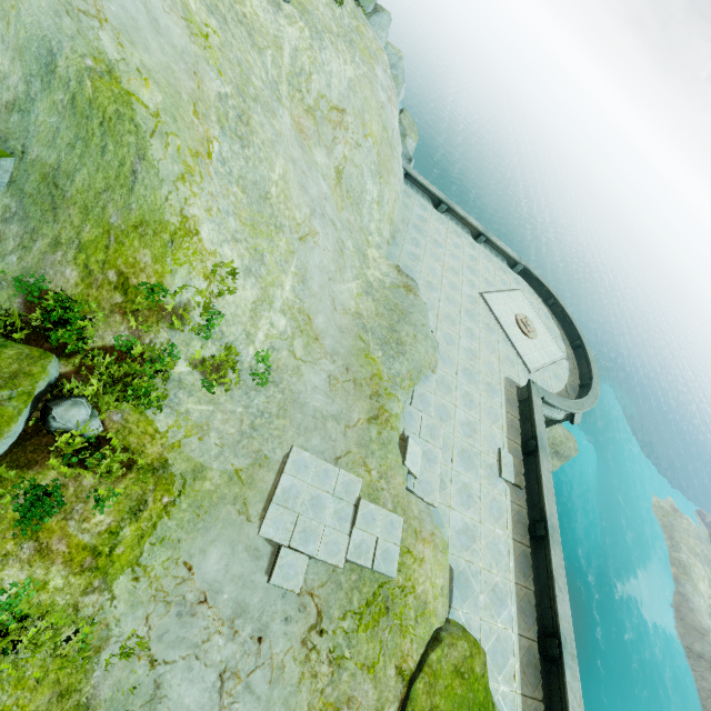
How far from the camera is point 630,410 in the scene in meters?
63.5

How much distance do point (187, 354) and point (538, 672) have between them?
14.7 m

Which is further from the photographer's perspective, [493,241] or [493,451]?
[493,241]

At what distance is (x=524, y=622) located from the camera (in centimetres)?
1215

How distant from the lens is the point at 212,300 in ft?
31.5

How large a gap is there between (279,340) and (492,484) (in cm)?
1042

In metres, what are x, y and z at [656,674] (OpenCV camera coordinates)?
(26.98, 28.68, 31.92)

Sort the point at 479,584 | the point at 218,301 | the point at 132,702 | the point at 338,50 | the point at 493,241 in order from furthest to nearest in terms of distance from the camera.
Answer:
the point at 493,241, the point at 338,50, the point at 479,584, the point at 218,301, the point at 132,702

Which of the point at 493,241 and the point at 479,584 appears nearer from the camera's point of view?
the point at 479,584

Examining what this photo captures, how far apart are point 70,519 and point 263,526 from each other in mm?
3843

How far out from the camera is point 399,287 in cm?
1722

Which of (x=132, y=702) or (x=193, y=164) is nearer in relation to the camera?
(x=132, y=702)

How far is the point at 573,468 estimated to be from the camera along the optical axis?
39.6 meters

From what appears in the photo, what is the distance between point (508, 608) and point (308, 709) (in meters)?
7.79

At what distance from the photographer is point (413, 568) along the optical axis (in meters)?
10.3

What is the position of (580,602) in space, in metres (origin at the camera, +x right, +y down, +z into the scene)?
(21.95, 24.12, 34.69)

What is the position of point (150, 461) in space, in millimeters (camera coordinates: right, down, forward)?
(-4430, 2293, 7684)

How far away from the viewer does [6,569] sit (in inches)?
220

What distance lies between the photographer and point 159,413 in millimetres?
8281

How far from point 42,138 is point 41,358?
4.14m

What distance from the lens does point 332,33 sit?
15.0 m

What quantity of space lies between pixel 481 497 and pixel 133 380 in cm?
1256

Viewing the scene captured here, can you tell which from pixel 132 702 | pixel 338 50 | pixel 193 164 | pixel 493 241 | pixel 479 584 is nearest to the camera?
pixel 132 702
